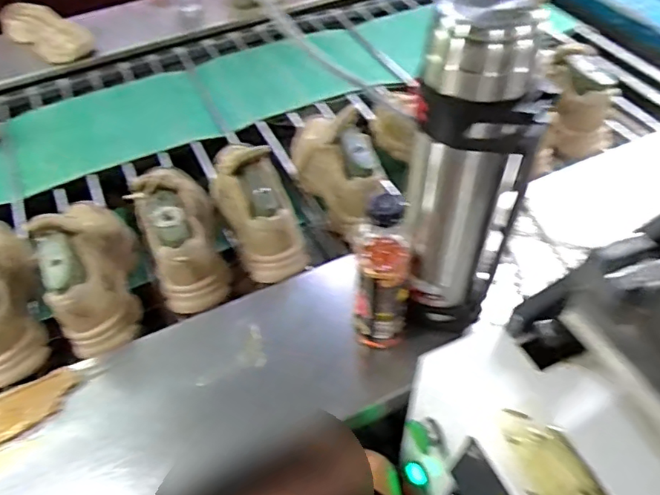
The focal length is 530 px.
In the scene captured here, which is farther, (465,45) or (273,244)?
(273,244)

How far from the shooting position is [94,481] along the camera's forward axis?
0.590 meters

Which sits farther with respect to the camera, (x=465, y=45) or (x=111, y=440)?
(x=111, y=440)

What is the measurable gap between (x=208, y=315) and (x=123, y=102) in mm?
697

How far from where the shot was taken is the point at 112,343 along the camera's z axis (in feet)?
2.378

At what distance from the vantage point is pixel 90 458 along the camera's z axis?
1.977ft

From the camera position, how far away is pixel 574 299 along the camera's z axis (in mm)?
453

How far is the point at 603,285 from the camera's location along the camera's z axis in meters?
0.431

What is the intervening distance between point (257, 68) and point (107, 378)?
89.6cm

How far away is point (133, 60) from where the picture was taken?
1233 mm

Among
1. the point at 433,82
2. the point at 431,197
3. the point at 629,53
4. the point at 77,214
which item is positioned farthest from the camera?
the point at 629,53

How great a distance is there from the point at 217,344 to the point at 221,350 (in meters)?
0.011

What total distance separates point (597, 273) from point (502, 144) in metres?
0.155

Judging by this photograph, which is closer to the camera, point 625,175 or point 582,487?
point 582,487

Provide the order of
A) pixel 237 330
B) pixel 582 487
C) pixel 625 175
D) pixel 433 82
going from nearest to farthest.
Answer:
pixel 582 487
pixel 433 82
pixel 237 330
pixel 625 175

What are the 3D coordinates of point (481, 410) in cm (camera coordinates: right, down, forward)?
(14.5, 15.6, 49.3)

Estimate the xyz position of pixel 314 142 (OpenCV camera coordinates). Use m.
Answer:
(-0.026, -0.173, 0.911)

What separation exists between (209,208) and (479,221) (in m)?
0.475

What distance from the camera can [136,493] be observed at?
23.08 inches

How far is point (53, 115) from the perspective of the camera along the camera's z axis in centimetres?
112.4

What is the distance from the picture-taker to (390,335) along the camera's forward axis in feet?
2.248

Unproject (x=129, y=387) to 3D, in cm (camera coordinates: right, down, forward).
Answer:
(-25.2, 17.7, 64.7)

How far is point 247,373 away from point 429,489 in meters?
0.271
